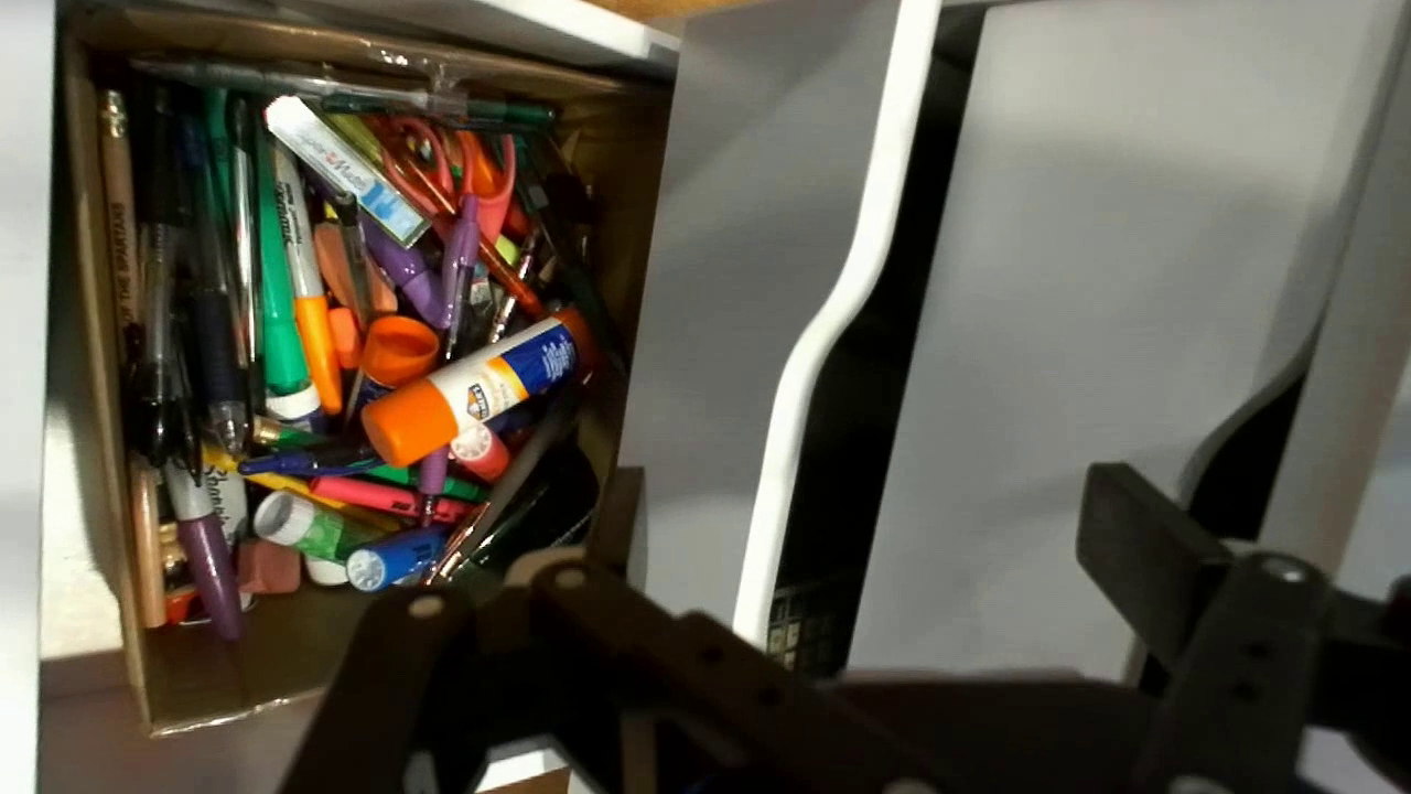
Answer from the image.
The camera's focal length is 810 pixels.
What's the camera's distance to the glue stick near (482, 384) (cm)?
32.1 centimeters
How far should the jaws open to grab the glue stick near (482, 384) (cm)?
2.5 centimeters
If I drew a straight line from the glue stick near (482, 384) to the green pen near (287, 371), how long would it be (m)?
0.077 meters
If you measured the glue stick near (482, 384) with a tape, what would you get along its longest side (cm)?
10.1 centimeters
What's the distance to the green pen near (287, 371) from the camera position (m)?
0.319 meters
